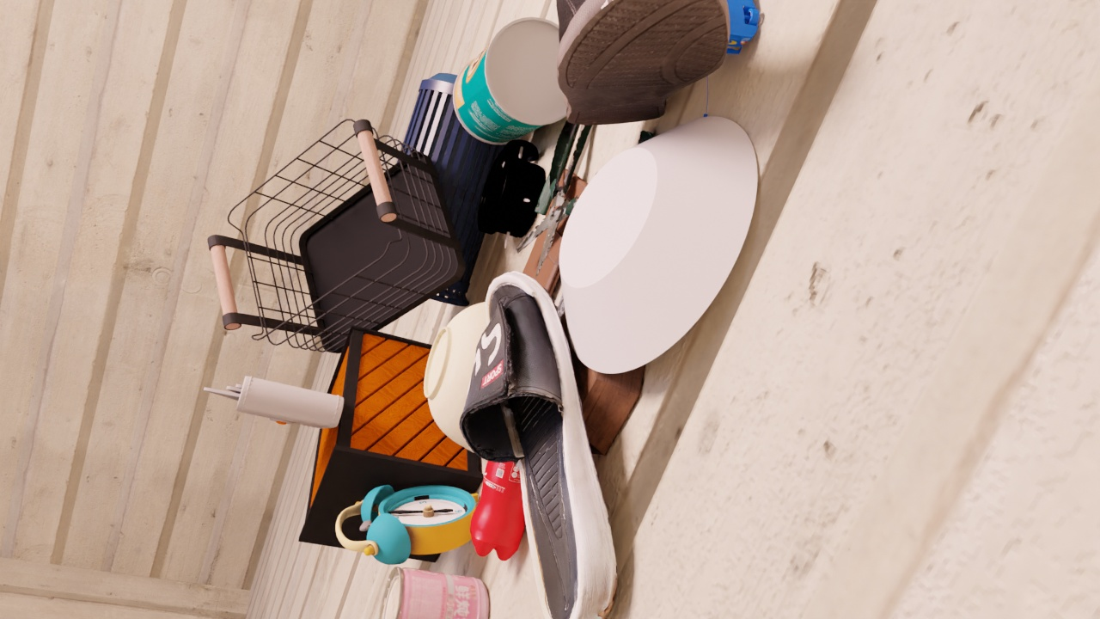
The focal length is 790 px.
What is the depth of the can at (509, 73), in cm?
80.9
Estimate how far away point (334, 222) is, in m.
0.764
